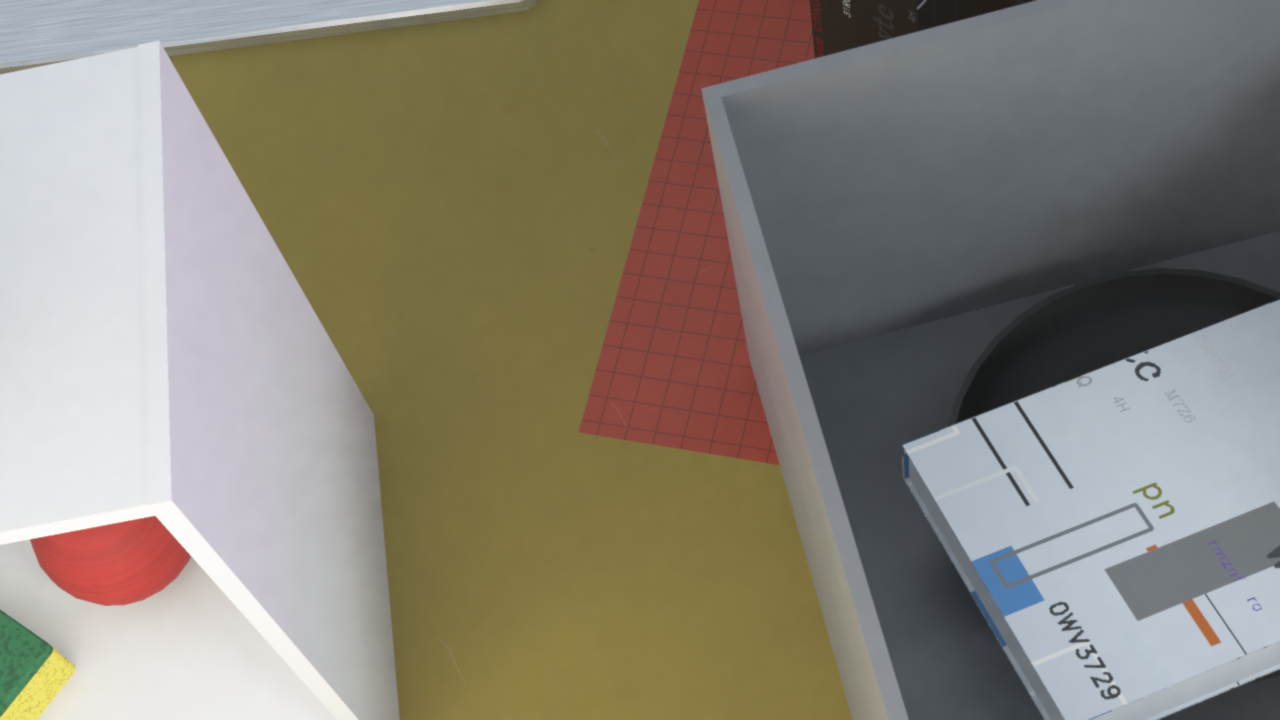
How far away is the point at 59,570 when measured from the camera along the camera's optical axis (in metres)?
0.852

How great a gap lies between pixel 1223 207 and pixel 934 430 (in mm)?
166

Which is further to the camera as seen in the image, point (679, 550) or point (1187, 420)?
point (679, 550)

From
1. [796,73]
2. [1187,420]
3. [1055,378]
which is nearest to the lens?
[796,73]

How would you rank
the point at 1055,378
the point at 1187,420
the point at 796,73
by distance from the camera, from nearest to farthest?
the point at 796,73
the point at 1187,420
the point at 1055,378

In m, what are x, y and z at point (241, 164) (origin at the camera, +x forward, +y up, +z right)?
(1.017, 0.103, -0.209)

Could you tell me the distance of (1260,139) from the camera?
83.8cm

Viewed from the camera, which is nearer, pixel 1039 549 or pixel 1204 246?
pixel 1039 549

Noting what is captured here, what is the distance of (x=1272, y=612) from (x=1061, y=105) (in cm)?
21.6

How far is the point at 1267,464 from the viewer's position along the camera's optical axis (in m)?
0.772

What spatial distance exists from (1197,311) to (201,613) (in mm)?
473

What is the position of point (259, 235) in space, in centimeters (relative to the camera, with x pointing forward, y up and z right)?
(77.1, 5.0, -15.1)

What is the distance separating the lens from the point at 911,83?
2.448 feet

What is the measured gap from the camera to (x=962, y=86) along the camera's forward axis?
0.755 meters

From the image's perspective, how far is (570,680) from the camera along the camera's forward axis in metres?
0.860

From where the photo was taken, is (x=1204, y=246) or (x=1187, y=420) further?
(x=1204, y=246)

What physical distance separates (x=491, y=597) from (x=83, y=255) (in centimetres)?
30.6

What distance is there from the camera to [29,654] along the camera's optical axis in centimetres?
85.6

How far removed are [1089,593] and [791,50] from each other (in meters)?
0.372

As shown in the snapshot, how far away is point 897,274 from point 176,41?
42.8cm

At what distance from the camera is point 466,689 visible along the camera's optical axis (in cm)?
86.4

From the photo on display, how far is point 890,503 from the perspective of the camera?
87.5 centimetres

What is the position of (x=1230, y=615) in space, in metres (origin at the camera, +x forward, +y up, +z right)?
(0.732, -0.097, 0.223)
